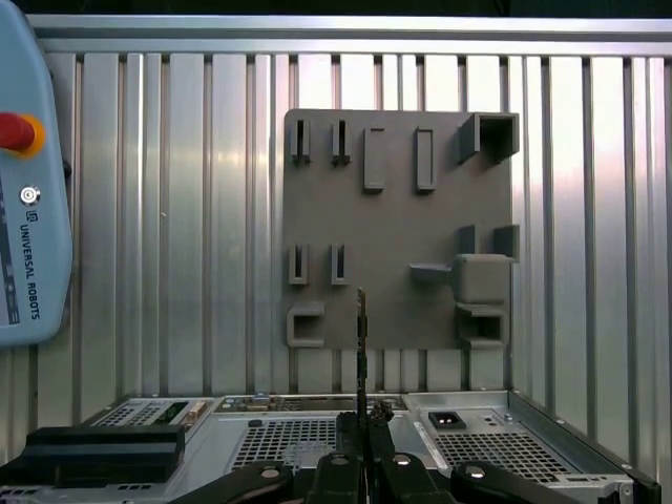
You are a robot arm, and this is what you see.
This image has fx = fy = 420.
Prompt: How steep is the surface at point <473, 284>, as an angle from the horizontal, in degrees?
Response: 4

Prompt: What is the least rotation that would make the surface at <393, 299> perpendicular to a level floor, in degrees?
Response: 88

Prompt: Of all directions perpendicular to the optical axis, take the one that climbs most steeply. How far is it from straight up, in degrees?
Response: 88

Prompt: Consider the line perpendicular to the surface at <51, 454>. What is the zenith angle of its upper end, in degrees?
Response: 64

